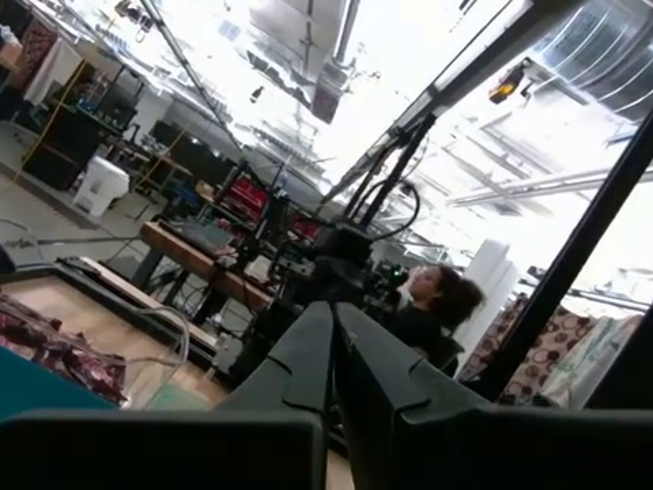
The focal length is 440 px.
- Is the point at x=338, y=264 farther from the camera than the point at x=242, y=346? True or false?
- False
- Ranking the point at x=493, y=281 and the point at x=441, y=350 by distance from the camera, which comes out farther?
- The point at x=493, y=281
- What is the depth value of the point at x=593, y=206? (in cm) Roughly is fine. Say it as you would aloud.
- Seventy-eight centimetres
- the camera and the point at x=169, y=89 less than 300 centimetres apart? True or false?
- False
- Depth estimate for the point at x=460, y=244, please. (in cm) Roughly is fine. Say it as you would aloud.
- Five hundred eight centimetres
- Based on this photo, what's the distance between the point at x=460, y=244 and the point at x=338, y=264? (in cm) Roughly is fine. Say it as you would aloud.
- Four hundred seventy-three centimetres
